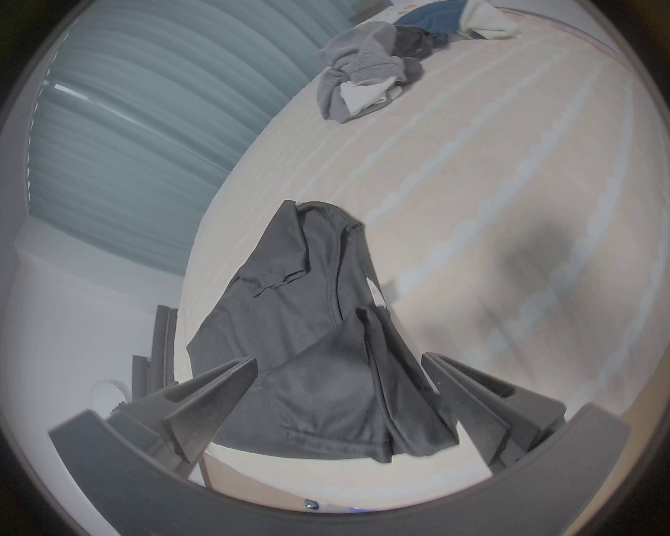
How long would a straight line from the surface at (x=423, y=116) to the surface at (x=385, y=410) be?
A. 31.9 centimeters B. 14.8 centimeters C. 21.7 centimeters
A
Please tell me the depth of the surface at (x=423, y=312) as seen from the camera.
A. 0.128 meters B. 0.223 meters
A
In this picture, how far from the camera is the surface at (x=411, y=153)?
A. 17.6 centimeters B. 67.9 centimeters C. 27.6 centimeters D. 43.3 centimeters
A
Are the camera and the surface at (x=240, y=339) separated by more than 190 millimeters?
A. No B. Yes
B
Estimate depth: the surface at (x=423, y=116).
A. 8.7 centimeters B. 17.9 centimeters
B
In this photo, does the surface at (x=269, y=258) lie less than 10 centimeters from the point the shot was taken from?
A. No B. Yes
A
